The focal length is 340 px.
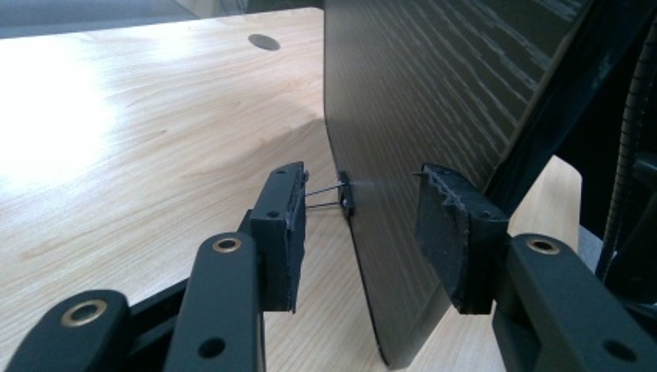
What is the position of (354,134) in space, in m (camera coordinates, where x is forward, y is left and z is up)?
(0.279, -0.021, 0.043)

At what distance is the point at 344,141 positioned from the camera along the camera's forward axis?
0.316 m

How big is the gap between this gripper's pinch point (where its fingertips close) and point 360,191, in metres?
0.157

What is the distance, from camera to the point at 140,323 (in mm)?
65

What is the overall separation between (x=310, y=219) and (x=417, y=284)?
0.498 ft

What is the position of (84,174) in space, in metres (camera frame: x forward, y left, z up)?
(0.258, 0.189, 0.009)

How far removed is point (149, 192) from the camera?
0.266 metres

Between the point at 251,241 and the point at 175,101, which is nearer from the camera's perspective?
the point at 251,241

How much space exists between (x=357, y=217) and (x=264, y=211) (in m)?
0.204

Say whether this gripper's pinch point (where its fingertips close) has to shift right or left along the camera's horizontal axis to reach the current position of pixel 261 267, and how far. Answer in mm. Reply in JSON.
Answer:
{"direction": "left", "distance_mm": 26}

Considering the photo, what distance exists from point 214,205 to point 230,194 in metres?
0.018

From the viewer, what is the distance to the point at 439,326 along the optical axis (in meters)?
0.271

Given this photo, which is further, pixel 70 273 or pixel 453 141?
pixel 70 273

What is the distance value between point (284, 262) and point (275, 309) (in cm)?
1.3

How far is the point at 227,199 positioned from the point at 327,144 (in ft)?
0.473

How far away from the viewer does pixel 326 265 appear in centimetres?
27.4

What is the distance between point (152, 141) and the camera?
303mm

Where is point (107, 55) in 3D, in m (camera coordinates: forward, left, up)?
(0.368, 0.243, 0.145)

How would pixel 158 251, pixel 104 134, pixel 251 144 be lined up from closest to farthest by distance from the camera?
1. pixel 158 251
2. pixel 104 134
3. pixel 251 144

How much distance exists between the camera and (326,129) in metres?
0.409

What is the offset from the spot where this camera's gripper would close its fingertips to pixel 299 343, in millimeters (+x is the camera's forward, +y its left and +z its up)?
(114, 29, -104)

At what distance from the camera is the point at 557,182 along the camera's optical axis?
0.521 meters

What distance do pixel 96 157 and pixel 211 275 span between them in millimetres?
270

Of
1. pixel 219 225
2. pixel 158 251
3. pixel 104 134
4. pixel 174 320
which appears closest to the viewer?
pixel 174 320

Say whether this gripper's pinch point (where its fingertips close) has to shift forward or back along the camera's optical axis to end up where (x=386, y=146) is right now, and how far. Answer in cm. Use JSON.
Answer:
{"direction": "forward", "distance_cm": 8.9}

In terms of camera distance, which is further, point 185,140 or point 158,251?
point 185,140

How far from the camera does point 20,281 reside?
7.75 inches
